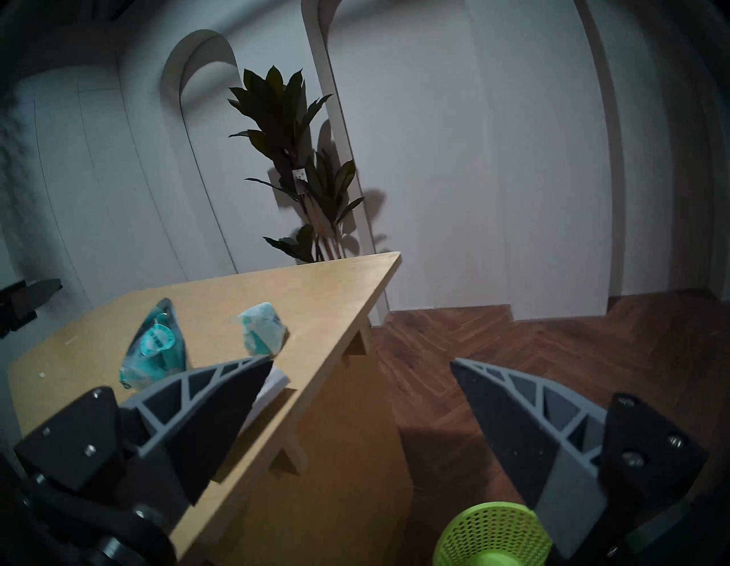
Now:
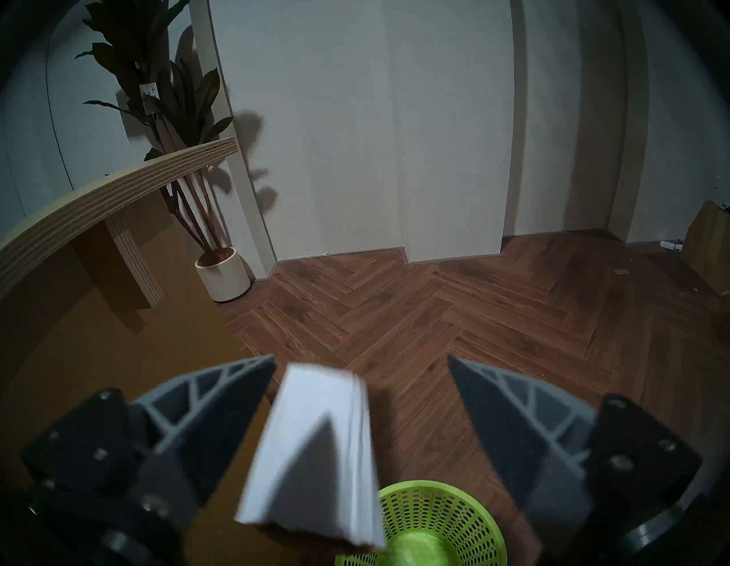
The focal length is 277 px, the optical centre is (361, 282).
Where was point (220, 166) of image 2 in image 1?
[352, 234]
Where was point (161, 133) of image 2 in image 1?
[308, 208]
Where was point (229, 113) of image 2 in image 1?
[360, 192]
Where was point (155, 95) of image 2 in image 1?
[304, 179]
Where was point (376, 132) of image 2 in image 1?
[483, 202]
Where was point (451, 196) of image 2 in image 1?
[556, 259]
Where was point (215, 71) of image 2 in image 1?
[351, 161]
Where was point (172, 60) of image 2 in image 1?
[315, 148]
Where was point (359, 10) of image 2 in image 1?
[466, 98]
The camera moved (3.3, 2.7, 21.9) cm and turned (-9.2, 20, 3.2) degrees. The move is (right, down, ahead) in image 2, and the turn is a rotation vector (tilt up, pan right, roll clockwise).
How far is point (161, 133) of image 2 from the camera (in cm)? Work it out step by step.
In image 1: (308, 208)
Lens distortion: too large to triangulate
Depth by eye: about 103.5 cm
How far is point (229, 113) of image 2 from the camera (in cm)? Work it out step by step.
In image 1: (360, 192)
Lens distortion: too large to triangulate
Depth by eye: about 125.0 cm
